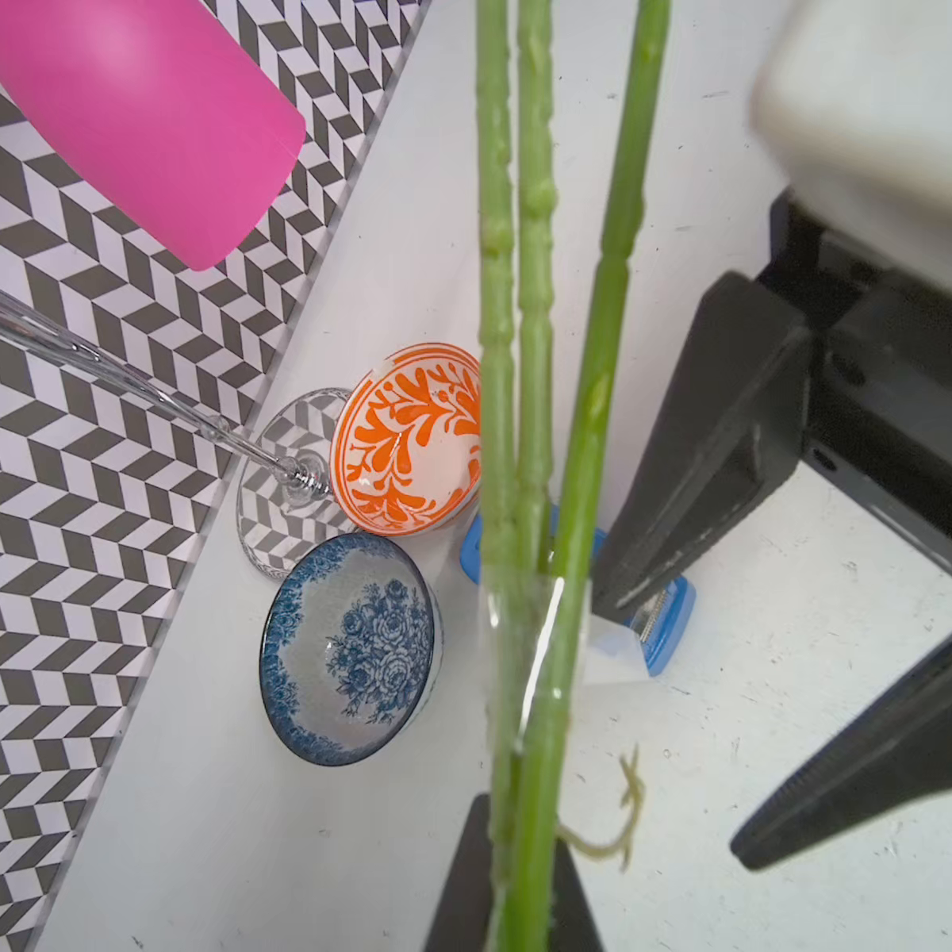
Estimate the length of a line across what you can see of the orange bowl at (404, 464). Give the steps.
True size ≈ 10.9 cm
Opposite edges: (404, 349), (405, 535)
Size in the image = √((405 - 404)² + (535 - 349)²) = 186 px
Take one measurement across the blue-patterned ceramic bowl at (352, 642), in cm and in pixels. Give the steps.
True size ≈ 11.0 cm
Opposite edges: (281, 585), (412, 715)
Size in the image = √((412 - 281)² + (715 - 585)²) = 185 px
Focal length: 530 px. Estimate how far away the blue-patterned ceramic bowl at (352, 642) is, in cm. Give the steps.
Depth = focal length × true size / size in the image = 530 × 11.0 / 185 = 31.5 cm
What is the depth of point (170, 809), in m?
0.39
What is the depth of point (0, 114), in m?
0.33
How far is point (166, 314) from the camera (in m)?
0.43
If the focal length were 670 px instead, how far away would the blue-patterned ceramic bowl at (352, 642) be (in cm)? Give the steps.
Depth = focal length × true size / size in the image = 670 × 11.0 / 185 = 39.8 cm
